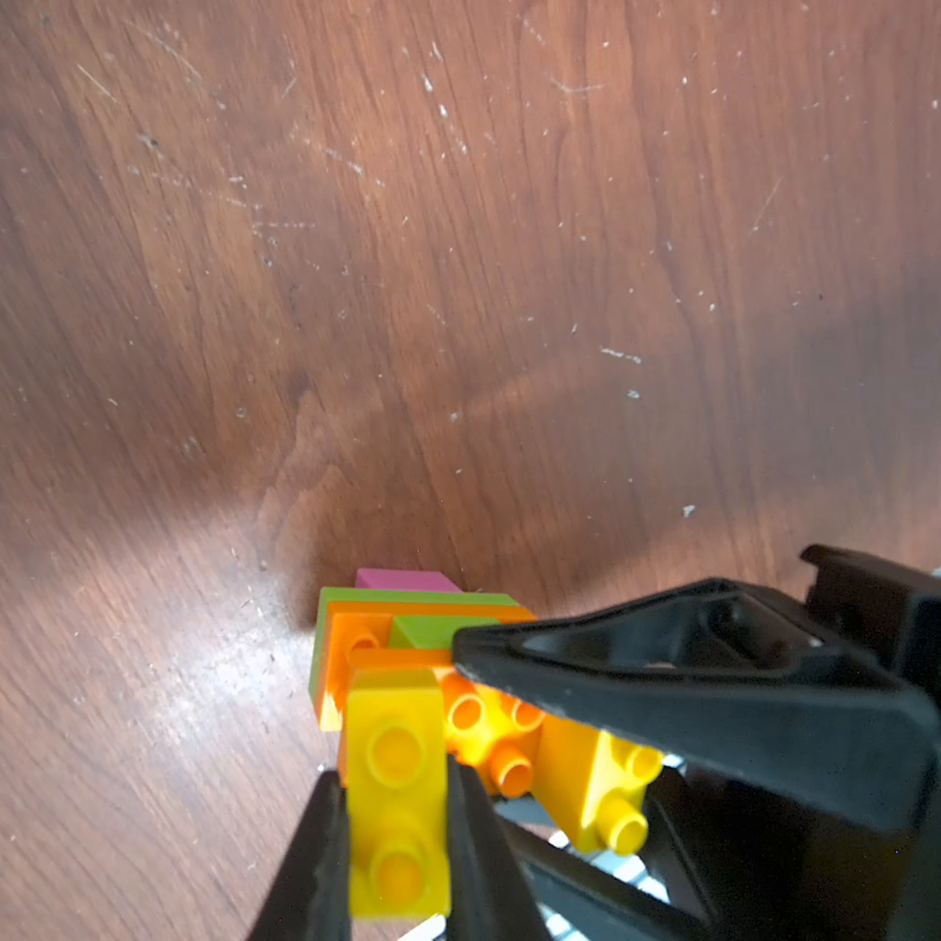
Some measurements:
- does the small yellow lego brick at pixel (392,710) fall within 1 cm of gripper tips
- nope
